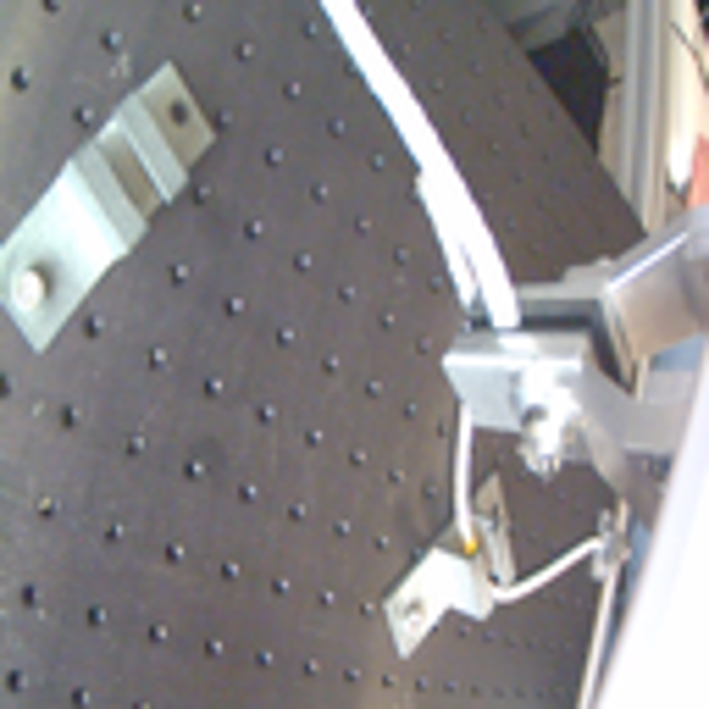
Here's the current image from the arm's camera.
Q1. Which sits closer to the camera, the clip at pixel (96, 202) or pixel (91, 462), in this frame?
A1. clip at pixel (96, 202)

Q2. Which sits closer to the camera, pixel (274, 584) or pixel (168, 124), in this frame?
A2. pixel (168, 124)

Q3. Which sits closer to the camera, pixel (490, 285) or pixel (163, 678), in this frame?
A3. pixel (490, 285)

Q4. Which sits closer to the camera, pixel (30, 240) or pixel (567, 501), in this frame?
A4. pixel (30, 240)

Q5. Quick check: how far is the clip at pixel (96, 202) from pixel (274, 584) in cm? Round it. Digits only.
A5. 14

